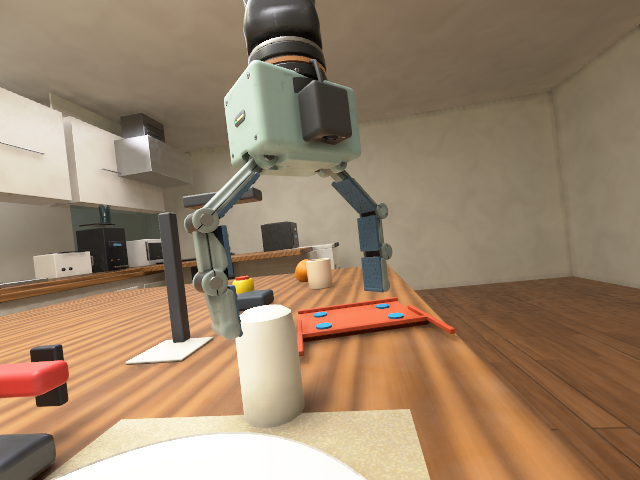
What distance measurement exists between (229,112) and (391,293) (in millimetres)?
653

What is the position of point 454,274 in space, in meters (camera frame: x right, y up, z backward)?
(2.082, -0.534, -4.538)

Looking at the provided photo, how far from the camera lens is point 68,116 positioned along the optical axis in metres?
3.096

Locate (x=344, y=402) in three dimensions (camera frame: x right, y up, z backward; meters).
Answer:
(0.024, -0.161, -0.290)

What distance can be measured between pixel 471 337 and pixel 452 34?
278.6cm

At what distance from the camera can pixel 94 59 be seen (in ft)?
8.394

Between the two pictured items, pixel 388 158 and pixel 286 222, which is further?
pixel 388 158

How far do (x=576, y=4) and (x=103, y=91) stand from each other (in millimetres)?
4552

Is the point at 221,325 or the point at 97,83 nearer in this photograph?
the point at 221,325

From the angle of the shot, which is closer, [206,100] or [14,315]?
[14,315]

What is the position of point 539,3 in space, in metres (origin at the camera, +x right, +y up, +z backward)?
(1.876, 2.021, -2.506)

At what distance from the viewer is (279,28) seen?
21.4cm

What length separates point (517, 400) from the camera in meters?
0.262

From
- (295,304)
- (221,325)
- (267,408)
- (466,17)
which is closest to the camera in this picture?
(221,325)

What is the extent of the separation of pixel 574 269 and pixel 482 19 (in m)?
3.687

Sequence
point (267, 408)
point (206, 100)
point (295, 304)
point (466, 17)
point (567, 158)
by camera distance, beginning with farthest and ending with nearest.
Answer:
point (567, 158)
point (206, 100)
point (466, 17)
point (295, 304)
point (267, 408)

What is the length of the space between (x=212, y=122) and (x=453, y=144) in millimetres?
3577

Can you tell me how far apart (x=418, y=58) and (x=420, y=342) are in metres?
3.511

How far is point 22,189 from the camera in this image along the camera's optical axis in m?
2.385

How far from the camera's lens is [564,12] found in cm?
265.5

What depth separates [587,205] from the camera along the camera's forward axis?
3.898 meters

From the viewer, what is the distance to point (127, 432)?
0.282 metres

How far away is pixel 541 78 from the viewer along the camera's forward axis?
3.893 m
